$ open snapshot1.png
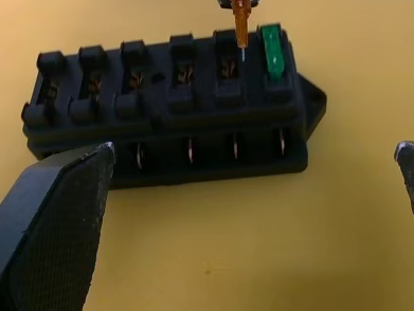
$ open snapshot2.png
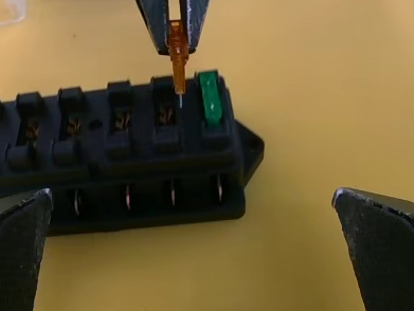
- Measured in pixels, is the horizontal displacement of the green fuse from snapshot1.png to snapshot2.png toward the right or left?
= left
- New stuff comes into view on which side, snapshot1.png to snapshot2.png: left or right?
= right
